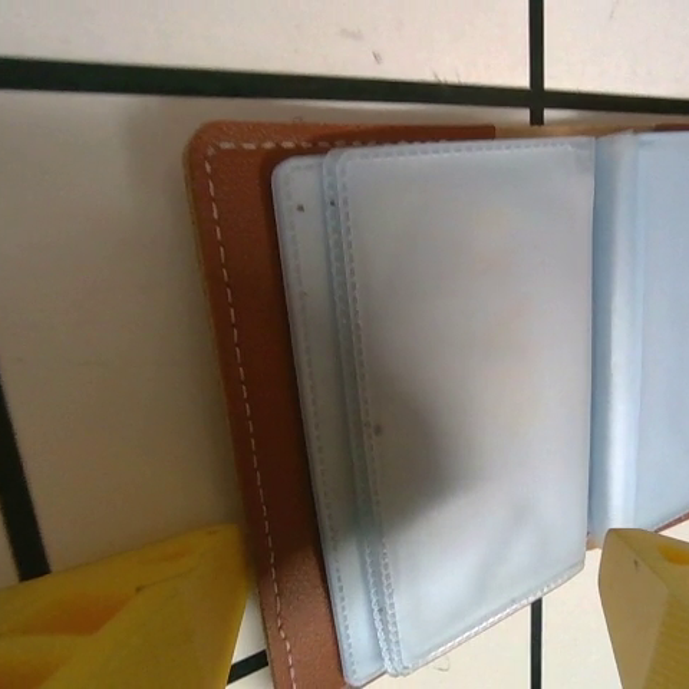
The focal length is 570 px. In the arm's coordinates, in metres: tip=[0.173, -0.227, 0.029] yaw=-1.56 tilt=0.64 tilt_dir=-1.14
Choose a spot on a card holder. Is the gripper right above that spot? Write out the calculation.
Card holder: pixel (238, 358)
Going straight down, the gripper lands at: (397, 533)
Gap right in the picture ≈ -0.024 m
Gap up in the picture ≈ 0.033 m
Picture right, in the arm's axes = (cos(yaw), sin(yaw)) = (cos(-1.56), sin(-1.56)) = (0.011, -1.000)
Picture up, in the arm's axes = (-sin(yaw), cos(yaw)) = (1.000, 0.011)
Move = gap right × picture right + gap up × picture up = -0.024 × (0.011, -1.000) + 0.033 × (1.000, 0.011) = (0.033, 0.024) m
Target = tip + move = (0.173, -0.227) + (0.033, 0.024) = (0.206, -0.203) m
Distance to move = √(0.033² + 0.024²) = 0.041 m
Lined up (within 0.02 m)? 0.041 ≥ 0.02, so no
